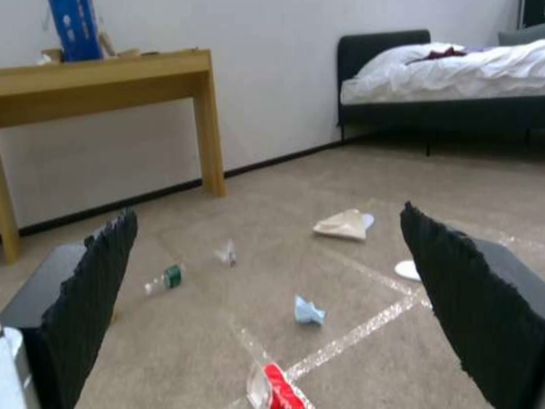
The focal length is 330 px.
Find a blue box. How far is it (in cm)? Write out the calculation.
Location: (71, 5)
Endpoints: (56, 29), (95, 21)
Size in pixels = sqrt((95 - 56)**2 + (29 - 21)**2) = 40 px
Physical size ~ 21.7 cm
Distance from the camera = focal length * physical size / size in pixels = 330 * 21.7 / 40 = 179.0 cm
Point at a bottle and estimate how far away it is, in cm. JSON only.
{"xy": [173, 274], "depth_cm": 131.9}
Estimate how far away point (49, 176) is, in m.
2.24
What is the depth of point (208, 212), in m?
2.12
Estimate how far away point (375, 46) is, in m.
3.47
